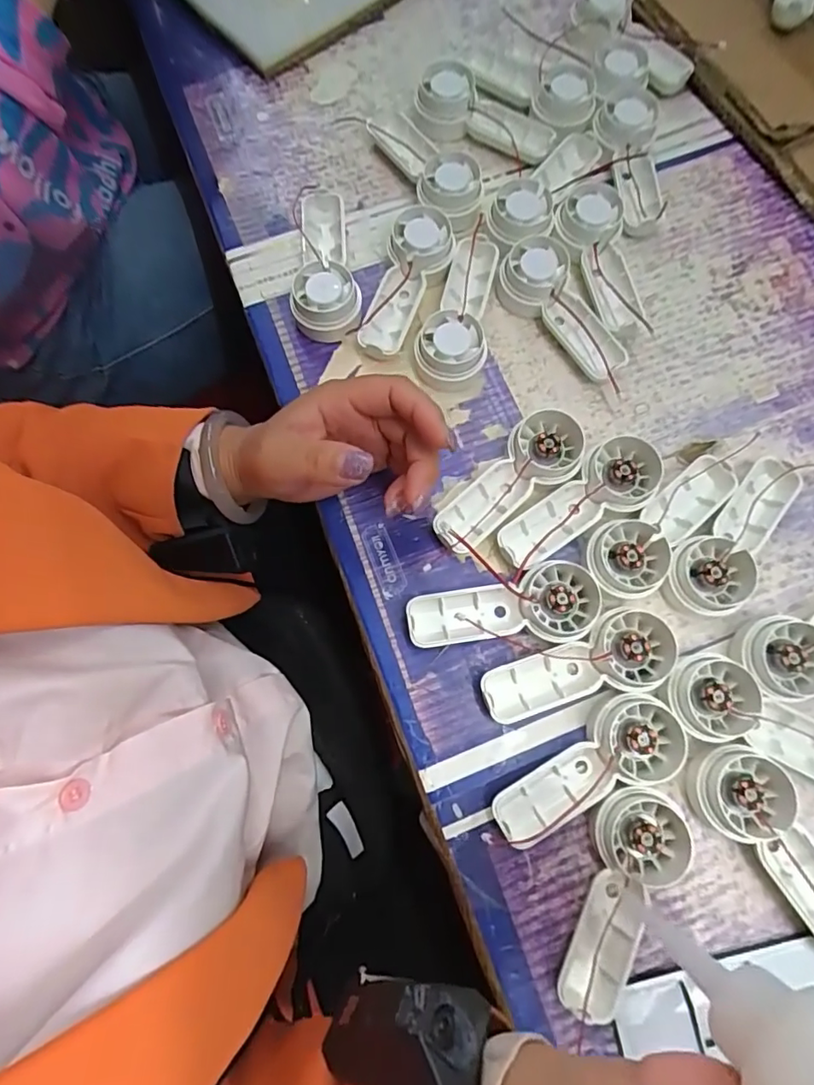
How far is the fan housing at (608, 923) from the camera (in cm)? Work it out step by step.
Endpoints: (654, 790), (600, 1025)
True size ≈ 12.5 cm
Apparent size = √((654 - 600)² + (1025 - 790)²) = 241 px
Focal length ≈ 550 px
Depth = focal length × true size / apparent size = 550 × 12.5 / 241 = 28.5 cm
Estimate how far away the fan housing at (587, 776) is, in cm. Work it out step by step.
Endpoints: (492, 812), (680, 722)
True size ≈ 11.5 cm
Apparent size = √((680 - 492)² + (812 - 722)²) = 208 px
Depth = focal length × true size / apparent size = 550 × 11.5 / 208 = 30.4 cm
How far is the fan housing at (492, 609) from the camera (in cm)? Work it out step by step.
Endpoints: (410, 640), (600, 590)
True size ≈ 11.6 cm
Apparent size = √((600 - 410)² + (640 - 590)²) = 196 px
Depth = focal length × true size / apparent size = 550 × 11.6 / 196 = 32.6 cm
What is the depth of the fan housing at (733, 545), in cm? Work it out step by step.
Endpoints: (768, 456), (695, 614)
True size ≈ 10.6 cm
Apparent size = √((768 - 695)² + (614 - 456)²) = 174 px
Depth = focal length × true size / apparent size = 550 × 10.6 / 174 = 33.5 cm
